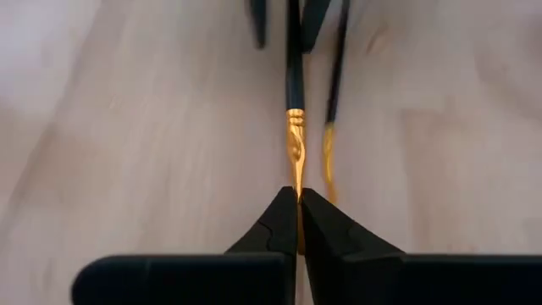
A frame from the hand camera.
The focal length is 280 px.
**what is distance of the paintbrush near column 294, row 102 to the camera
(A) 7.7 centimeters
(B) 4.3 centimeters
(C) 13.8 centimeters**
C

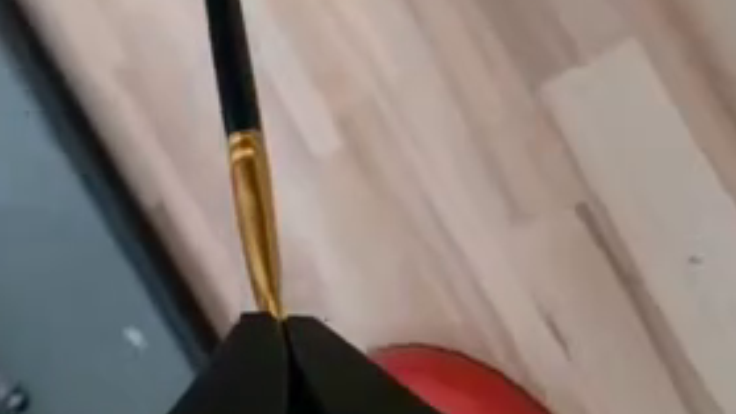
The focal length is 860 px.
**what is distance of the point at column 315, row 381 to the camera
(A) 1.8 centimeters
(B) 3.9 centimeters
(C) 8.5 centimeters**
C

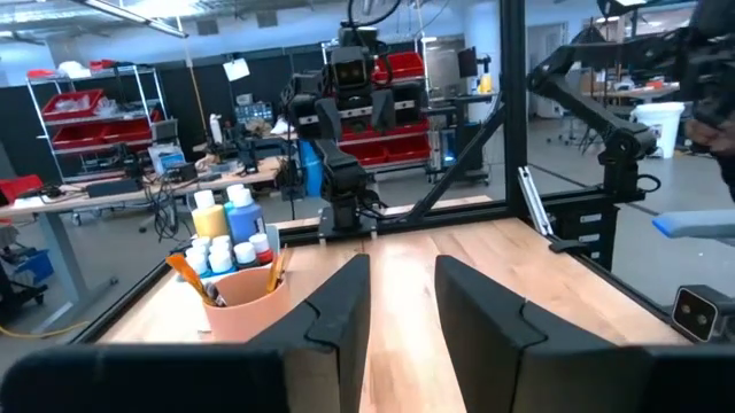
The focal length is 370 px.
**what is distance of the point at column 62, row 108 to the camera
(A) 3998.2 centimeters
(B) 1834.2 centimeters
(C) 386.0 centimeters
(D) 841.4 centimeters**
C

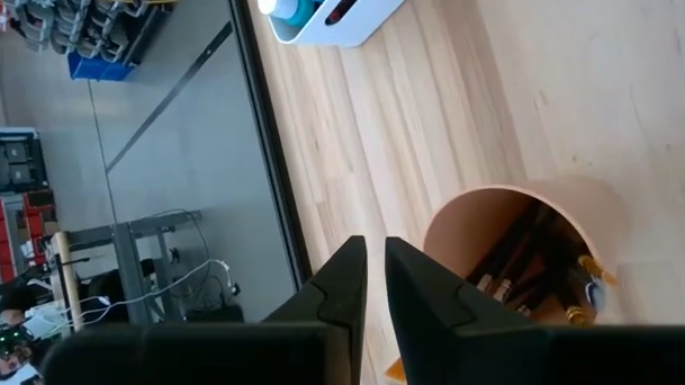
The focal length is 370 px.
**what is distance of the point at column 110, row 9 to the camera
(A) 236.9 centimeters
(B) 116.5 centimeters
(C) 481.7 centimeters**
A

